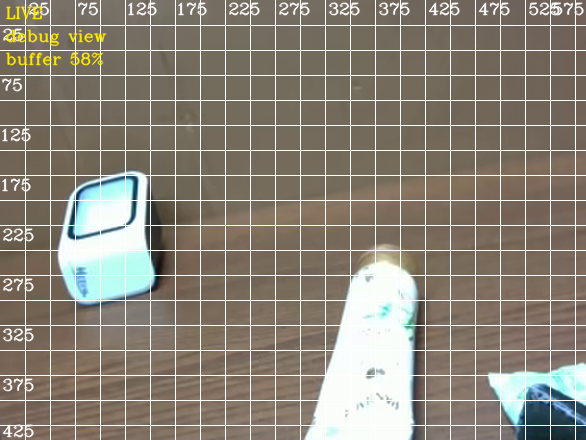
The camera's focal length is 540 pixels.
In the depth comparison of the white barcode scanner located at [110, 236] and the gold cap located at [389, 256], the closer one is the gold cap.
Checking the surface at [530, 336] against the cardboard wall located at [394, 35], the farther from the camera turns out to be the cardboard wall located at [394, 35].
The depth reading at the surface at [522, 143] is 61 centimeters.
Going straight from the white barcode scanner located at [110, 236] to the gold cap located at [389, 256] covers 27 centimeters.
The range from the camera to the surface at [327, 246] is 53 centimeters.
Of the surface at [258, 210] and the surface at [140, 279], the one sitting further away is the surface at [258, 210].
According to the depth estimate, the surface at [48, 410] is 39 centimeters from the camera.
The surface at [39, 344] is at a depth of 48 centimeters.
